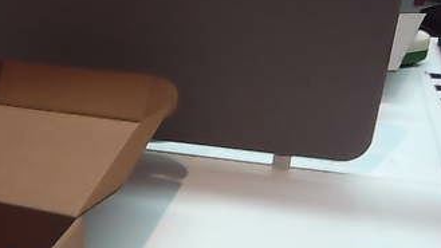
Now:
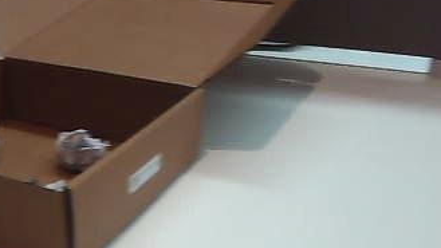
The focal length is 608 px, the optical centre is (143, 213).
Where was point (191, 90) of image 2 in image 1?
[71, 220]
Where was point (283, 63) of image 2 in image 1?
[155, 157]
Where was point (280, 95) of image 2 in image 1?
[153, 194]
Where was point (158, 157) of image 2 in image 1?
out of view
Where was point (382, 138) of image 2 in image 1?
[232, 238]
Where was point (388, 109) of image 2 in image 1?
[238, 205]
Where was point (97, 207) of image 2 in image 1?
out of view
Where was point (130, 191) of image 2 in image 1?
out of view
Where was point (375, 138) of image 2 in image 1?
[227, 238]
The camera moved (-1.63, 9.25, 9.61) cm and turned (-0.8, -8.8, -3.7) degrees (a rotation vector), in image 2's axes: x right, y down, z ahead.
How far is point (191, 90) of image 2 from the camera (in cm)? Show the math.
In image 1: (71, 220)
Lens distortion: small
Without the rotation = (71, 220) rotated by (0.8, 8.8, 3.7) degrees = (165, 210)
Shift in y = 210 − 90 = 120 px
Pixels from centre = 210 − 213 = -3 px
Depth = (focal length × move down − pixels from centre × move ahead) / shift = (608 × 9.25 − (-3) × 9.61) / 120 = (5624 − (-28.83)) / 120 = 5652.83 / 120 = 47.1 cm
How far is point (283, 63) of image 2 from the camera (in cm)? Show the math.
In image 1: (155, 157)
Lens distortion: small
Without the rotation = (155, 157) rotated by (0.8, 8.8, 3.7) degrees = (253, 151)
Shift in y = 151 − 63 = 88 px
Pixels from centre = 151 − 213 = -62 px
Depth = (focal length × move down − pixels from centre × move ahead) / shift = (608 × 9.25 − (-62) × 9.61) / 88 = (5624 − (-595.82)) / 88 = 6219.82 / 88 = 70.7 cm
